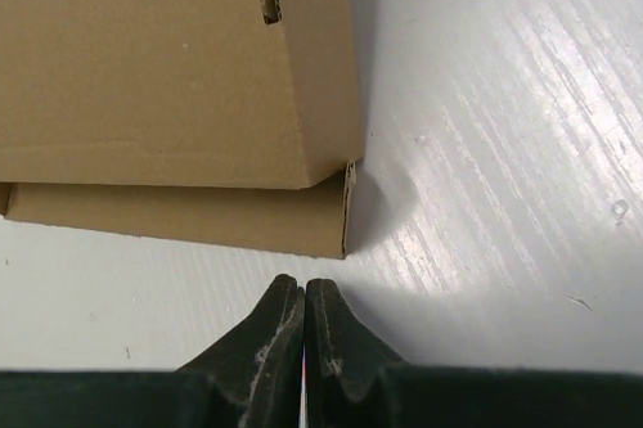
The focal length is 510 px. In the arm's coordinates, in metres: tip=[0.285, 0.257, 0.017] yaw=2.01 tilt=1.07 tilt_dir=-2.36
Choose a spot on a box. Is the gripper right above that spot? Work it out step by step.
Box: pixel (117, 75)
Spot straight below the gripper: (323, 287)
Gap right in the picture ≈ -0.050 m
Gap up in the picture ≈ 0.065 m
Picture right, in the arm's axes = (cos(yaw), sin(yaw)) = (cos(2.01), sin(2.01)) = (-0.425, 0.905)
Picture up, in the arm's axes = (-sin(yaw), cos(yaw)) = (-0.905, -0.425)
Move = gap right × picture right + gap up × picture up = -0.050 × (-0.425, 0.905) + 0.065 × (-0.905, -0.425) = (-0.038, -0.073) m
Target = tip + move = (0.285, 0.257) + (-0.038, -0.073) = (0.247, 0.184) m
Distance to move = √((-0.038)² + (-0.073)²) = 0.082 m
Lined up (within 0.02 m)? 0.082 ≥ 0.02, so no
